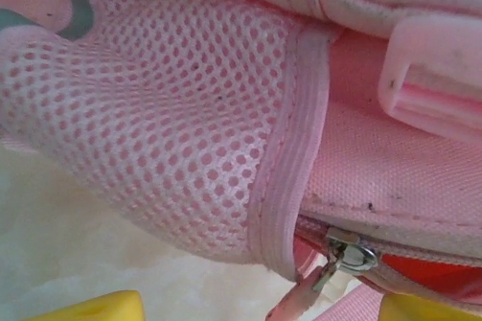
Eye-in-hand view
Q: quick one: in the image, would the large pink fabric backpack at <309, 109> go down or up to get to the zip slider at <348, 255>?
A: down
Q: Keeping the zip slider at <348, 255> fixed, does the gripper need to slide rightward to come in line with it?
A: Yep.
